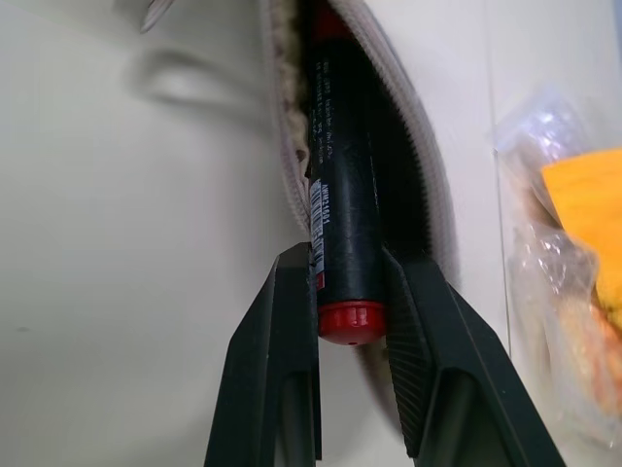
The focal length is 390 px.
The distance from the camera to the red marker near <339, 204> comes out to 0.094 m.
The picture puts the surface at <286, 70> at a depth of 0.115 m.
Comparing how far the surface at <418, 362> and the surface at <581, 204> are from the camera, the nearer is the surface at <418, 362>.
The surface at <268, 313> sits 0.069 m from the camera.
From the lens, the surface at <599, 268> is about 0.283 m away.
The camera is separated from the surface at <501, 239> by 0.288 m.
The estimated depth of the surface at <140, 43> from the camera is 0.134 m.
